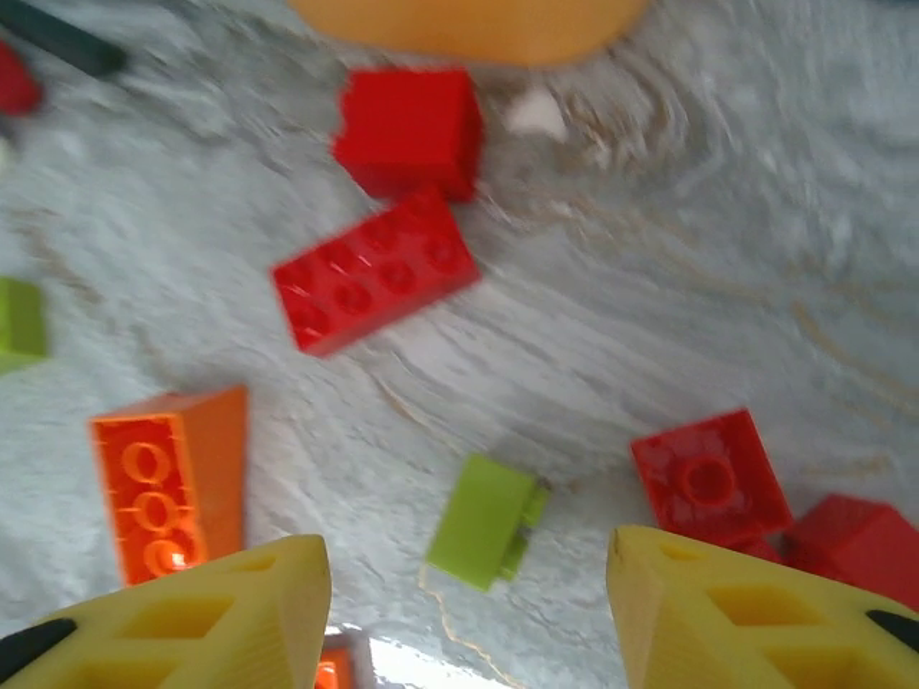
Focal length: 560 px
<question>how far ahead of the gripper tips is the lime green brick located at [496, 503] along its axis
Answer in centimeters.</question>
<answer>4.6 cm</answer>
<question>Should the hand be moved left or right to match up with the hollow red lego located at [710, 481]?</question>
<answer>right</answer>
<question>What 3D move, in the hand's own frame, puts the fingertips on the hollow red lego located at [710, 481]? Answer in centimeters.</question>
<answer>6.5 cm right; 2.3 cm down; 4.8 cm forward</answer>
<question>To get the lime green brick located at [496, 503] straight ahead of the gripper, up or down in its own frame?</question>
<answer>down</answer>
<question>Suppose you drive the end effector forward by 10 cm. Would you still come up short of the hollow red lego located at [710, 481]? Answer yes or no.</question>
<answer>no</answer>
